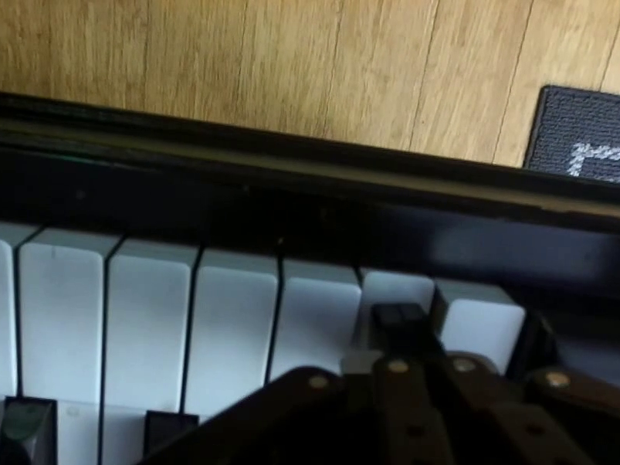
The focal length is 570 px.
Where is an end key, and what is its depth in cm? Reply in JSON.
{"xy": [482, 327], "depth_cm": 16.6}
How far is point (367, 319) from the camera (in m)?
0.17
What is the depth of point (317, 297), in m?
0.16
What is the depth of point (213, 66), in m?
0.88
